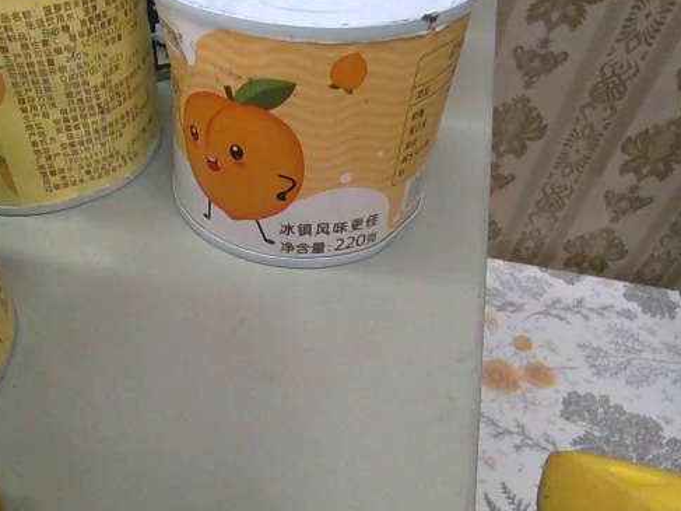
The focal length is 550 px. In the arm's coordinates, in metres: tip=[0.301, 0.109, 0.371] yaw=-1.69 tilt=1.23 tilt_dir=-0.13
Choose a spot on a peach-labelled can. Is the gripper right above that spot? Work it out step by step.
Peach-labelled can: pixel (308, 94)
Where the gripper would land: (268, 505)
Offset right in the picture ~ 0.008 m
Offset up in the picture ~ 0.060 m
Picture right, in the arm's axes = (cos(yaw), sin(yaw)) = (cos(-1.69), sin(-1.69)) = (-0.119, -0.993)
Picture up, in the arm's axes = (-sin(yaw), cos(yaw)) = (0.993, -0.119)
Move = offset right * picture right + offset up * picture up = 0.008 * (-0.119, -0.993) + 0.060 * (0.993, -0.119) = (0.059, -0.015) m
Target = tip + move = (0.301, 0.109) + (0.059, -0.015) = (0.360, 0.094) m
Length of the move = sqrt(0.059**2 + (-0.015)**2) = 0.061 m
Lined up (within 0.02 m)? 0.061 >= 0.02, so no
